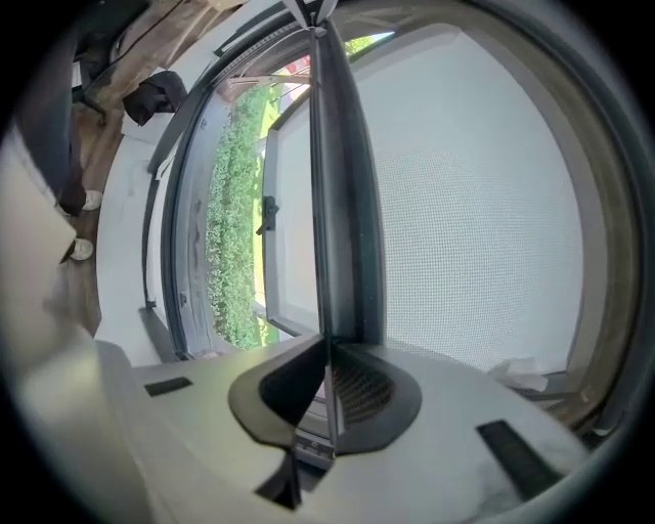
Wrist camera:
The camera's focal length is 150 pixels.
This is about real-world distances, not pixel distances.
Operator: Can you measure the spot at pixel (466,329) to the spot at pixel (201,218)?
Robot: Close to 0.633 m.
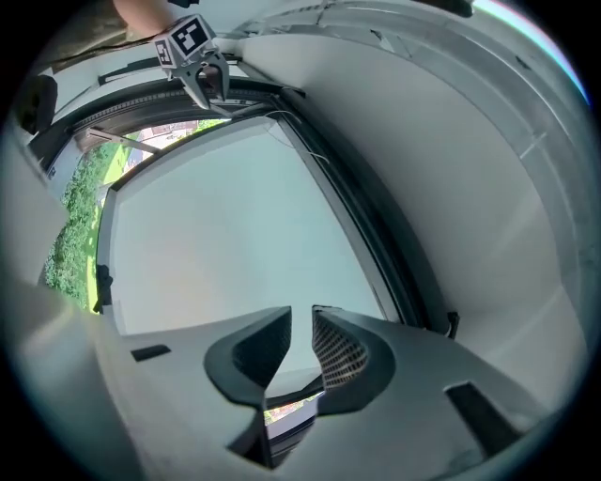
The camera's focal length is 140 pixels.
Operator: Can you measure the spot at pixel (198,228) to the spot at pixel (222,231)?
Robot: Close to 0.068 m.
